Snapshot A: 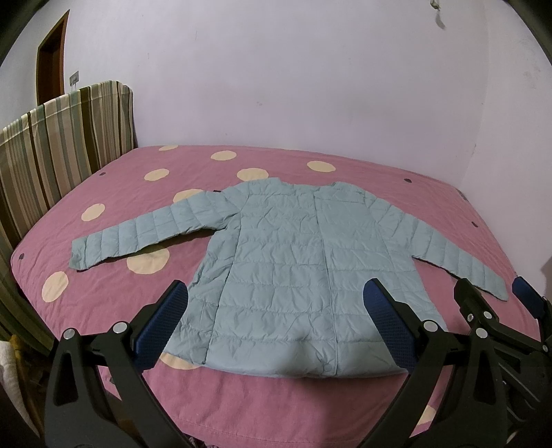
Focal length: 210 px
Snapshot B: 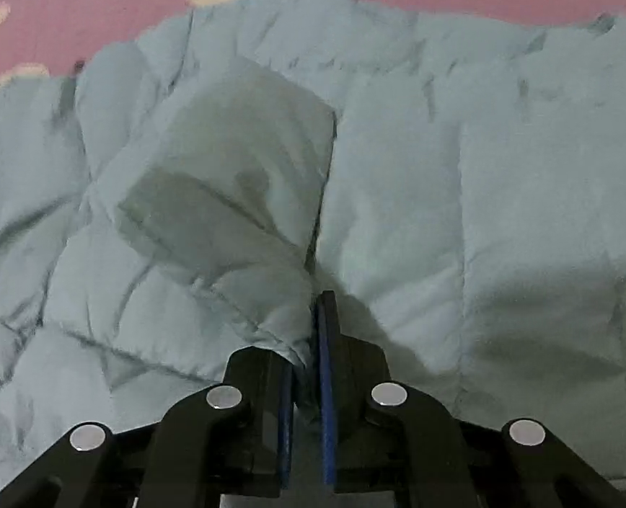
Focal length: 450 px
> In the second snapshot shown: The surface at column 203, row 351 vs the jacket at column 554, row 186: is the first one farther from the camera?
No.
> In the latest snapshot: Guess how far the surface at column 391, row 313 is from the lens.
152 millimetres, roughly.
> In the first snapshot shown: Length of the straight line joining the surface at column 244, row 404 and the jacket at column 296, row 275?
Estimated: 242 millimetres.
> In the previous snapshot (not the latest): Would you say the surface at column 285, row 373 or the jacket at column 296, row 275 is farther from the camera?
The jacket at column 296, row 275 is the more distant one.
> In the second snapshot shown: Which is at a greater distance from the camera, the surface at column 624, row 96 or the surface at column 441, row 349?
It's the surface at column 624, row 96.
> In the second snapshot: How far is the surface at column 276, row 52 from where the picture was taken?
About 227 millimetres from the camera.
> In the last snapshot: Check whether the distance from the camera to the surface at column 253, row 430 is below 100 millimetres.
Yes.
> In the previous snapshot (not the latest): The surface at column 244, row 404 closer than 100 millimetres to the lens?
No.
